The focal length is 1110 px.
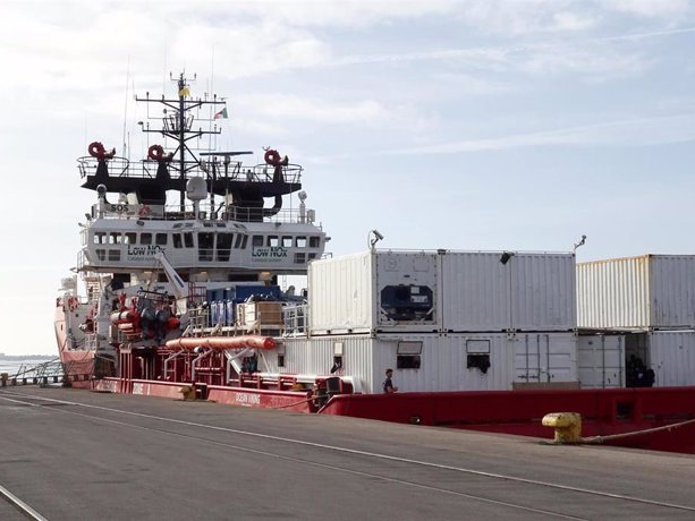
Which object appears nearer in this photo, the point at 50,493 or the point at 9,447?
the point at 50,493

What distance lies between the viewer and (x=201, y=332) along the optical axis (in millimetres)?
38425

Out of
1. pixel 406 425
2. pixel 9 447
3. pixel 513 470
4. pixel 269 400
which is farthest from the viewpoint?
pixel 269 400

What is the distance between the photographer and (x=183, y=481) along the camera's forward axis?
44.9 ft

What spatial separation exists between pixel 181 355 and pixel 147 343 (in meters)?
2.63

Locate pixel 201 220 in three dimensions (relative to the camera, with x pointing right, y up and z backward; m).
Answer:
(-6.23, 1.71, -47.30)

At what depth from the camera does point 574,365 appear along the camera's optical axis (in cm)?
2687

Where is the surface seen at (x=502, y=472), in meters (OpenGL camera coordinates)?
(2.08, -2.84, -14.86)

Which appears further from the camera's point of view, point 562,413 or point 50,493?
point 562,413

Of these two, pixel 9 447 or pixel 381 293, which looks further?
pixel 381 293

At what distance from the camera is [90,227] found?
46.2 meters

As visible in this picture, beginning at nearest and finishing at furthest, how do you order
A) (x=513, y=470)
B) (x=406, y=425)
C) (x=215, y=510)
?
(x=215, y=510), (x=513, y=470), (x=406, y=425)

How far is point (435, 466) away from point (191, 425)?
30.0ft

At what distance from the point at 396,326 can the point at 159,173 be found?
27.8 metres

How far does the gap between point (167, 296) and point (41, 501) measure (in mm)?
31783

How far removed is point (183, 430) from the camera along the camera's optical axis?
22.0 meters

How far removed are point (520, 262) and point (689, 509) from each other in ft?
50.1

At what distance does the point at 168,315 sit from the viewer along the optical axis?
41.6 meters

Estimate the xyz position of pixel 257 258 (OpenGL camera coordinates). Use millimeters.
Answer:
(-3832, 73, -47522)

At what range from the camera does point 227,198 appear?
51.0m

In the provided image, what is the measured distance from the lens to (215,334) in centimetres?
3652

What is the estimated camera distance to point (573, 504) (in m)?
11.8

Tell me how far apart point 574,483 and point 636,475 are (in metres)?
1.50
